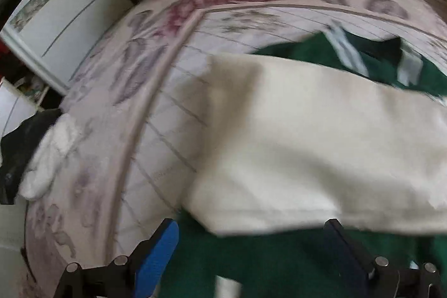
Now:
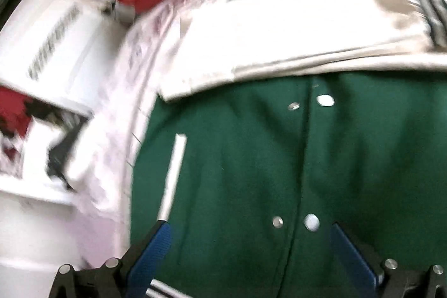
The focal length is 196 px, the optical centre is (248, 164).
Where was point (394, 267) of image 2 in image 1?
on the gripper
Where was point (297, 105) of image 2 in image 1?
hidden
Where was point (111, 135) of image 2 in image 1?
[85, 161]
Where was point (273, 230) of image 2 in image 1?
out of view
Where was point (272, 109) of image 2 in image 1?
hidden
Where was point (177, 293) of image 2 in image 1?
out of view
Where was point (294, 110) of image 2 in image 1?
hidden
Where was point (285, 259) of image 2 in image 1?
out of view
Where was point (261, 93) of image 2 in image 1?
hidden
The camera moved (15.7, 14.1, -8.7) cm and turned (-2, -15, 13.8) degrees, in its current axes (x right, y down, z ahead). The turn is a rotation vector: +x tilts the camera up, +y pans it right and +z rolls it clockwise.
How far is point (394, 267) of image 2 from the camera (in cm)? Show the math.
In image 1: it moves with the camera, so can't triangulate
Depth by eye ≈ 5.8 cm
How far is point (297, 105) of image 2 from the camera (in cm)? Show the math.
In image 1: hidden, so can't triangulate
Depth by eye ≈ 20.8 cm
